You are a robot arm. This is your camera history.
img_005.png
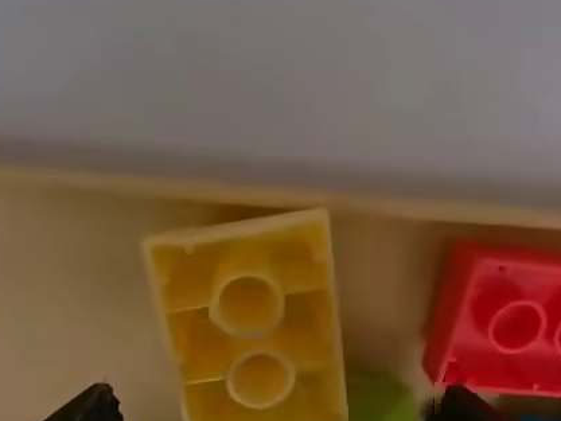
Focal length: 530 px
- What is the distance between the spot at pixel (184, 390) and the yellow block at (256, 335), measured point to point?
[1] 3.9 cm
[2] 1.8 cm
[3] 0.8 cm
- [2] 1.8 cm
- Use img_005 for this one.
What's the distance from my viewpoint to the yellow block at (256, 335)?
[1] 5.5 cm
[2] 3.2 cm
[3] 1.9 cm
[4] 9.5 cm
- [4] 9.5 cm
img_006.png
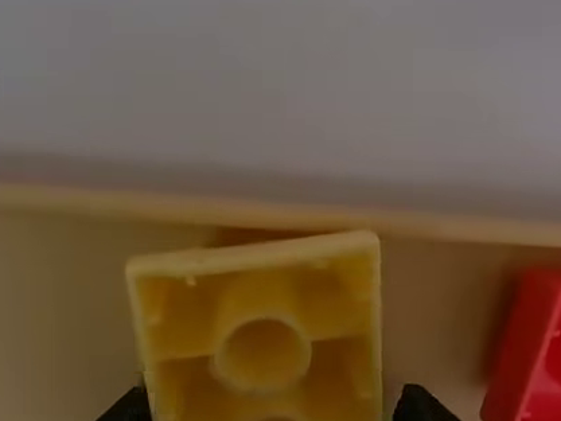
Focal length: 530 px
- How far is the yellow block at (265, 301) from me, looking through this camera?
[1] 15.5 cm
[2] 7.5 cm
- [2] 7.5 cm
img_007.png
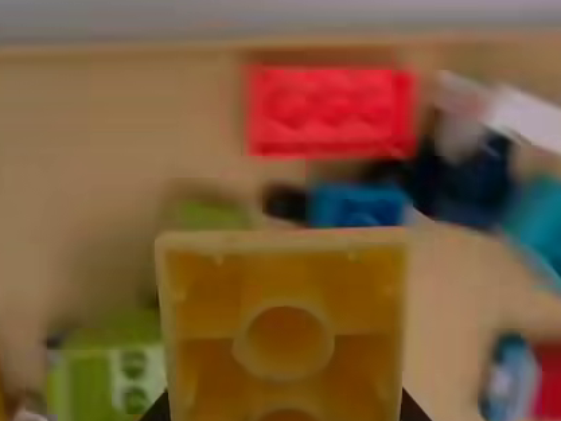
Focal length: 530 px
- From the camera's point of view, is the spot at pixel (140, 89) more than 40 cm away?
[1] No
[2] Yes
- [1] No
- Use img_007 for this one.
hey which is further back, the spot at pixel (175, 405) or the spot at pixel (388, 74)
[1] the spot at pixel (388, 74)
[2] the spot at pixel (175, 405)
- [1] the spot at pixel (388, 74)
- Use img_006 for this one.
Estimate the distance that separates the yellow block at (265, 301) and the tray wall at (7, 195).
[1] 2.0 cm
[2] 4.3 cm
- [2] 4.3 cm
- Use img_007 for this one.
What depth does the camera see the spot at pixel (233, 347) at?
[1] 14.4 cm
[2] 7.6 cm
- [2] 7.6 cm
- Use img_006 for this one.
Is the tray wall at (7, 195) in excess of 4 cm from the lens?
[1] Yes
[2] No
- [1] Yes
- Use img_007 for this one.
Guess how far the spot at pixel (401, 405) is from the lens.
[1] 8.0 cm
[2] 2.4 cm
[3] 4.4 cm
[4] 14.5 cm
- [1] 8.0 cm
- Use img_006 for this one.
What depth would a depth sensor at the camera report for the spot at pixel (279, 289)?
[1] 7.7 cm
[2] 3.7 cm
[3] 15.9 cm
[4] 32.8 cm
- [1] 7.7 cm
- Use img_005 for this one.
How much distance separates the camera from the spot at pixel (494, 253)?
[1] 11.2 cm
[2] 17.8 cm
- [1] 11.2 cm
